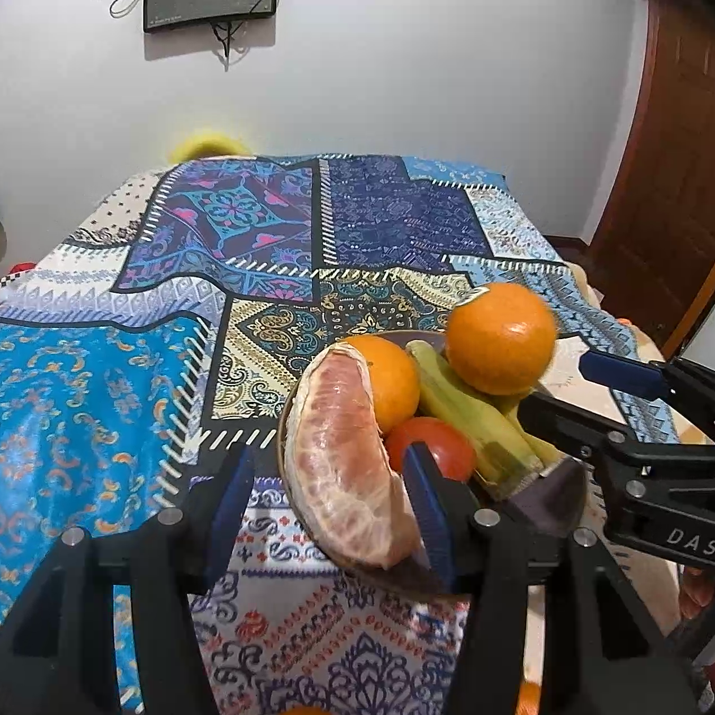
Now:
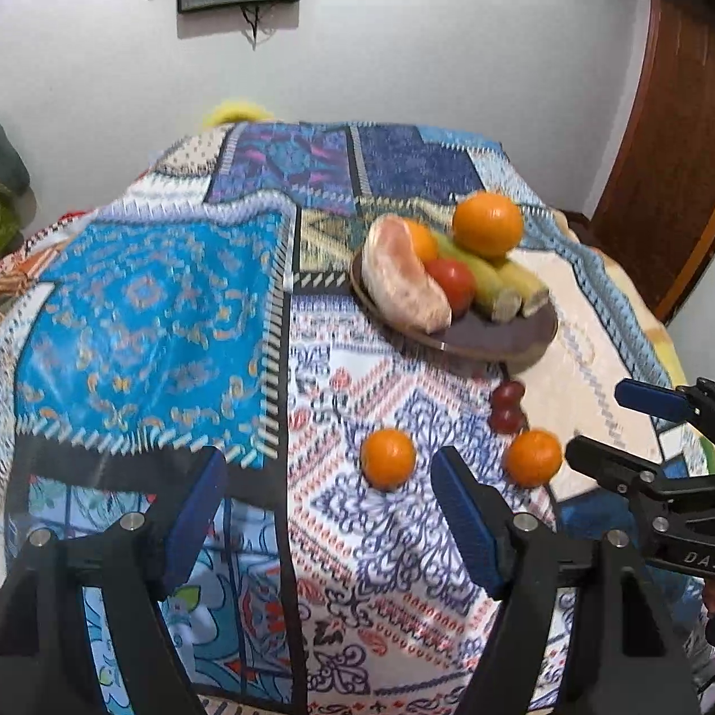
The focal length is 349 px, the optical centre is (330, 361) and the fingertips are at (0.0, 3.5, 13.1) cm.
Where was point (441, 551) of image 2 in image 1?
out of view
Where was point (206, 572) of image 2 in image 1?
out of view
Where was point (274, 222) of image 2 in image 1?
[184, 334]
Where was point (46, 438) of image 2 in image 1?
out of view
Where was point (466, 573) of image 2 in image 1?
out of view
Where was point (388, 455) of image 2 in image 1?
out of view
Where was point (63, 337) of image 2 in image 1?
out of view
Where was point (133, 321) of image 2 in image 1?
[7, 500]
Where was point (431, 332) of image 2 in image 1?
[391, 565]
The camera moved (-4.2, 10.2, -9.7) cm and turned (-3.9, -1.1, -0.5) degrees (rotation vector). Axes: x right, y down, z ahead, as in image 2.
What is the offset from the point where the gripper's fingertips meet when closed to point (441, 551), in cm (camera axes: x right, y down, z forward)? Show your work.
Same point in image 1: out of view, so can't triangulate
Depth by eye ~ 16.4 cm
Right of the camera ~ 6.1 cm
Down from the camera ~ 10.4 cm
Offset = (right, down, depth) - fingertips = (6.1, 10.4, 16.4) - (0.0, 3.5, 13.1) = (6.1, 6.9, 3.3) cm
Between the fingers? no
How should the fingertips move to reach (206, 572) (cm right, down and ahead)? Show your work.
Same point in image 1: out of view, so can't triangulate
Depth by eye ~ 14.4 cm
Right of the camera ~ -6.2 cm
Down from the camera ~ 10.7 cm
Offset = (right, down, depth) - fingertips = (-6.2, 10.7, 14.4) - (0.0, 3.5, 13.1) = (-6.2, 7.2, 1.3) cm
Between the fingers? no
